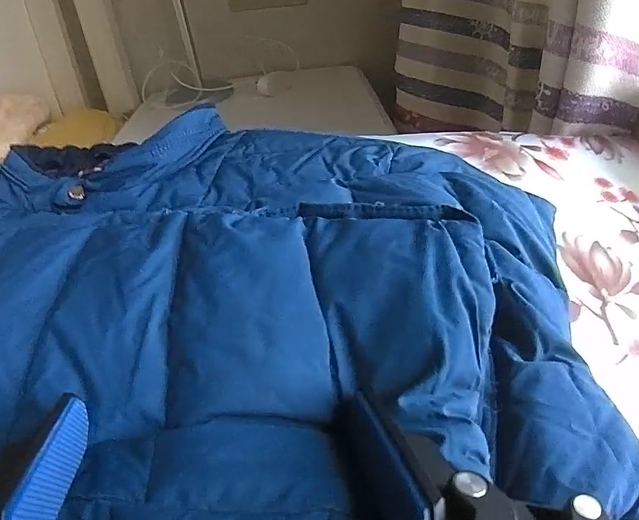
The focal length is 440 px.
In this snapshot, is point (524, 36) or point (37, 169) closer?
point (37, 169)

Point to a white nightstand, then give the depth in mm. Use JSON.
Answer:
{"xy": [291, 96], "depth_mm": 797}

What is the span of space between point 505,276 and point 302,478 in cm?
10.2

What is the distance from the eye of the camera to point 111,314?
132mm

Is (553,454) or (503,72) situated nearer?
(553,454)

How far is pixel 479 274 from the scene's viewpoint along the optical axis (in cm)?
14.7

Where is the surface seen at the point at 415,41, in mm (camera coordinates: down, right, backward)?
(-350, 172, -655)

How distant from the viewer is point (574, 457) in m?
0.099

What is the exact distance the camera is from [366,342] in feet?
0.420

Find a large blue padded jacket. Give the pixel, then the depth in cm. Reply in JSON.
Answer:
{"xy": [220, 318], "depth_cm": 13.1}

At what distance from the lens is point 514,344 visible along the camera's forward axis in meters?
0.135

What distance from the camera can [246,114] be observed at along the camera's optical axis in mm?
745

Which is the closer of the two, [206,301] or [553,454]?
[553,454]

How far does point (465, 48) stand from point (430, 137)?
39.8cm

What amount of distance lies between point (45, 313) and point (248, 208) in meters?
0.114

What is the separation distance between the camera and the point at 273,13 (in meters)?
0.855

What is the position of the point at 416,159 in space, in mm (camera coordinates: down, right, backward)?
(-56, 56, -244)

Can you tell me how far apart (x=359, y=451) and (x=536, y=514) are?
47mm

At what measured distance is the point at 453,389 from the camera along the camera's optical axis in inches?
4.57
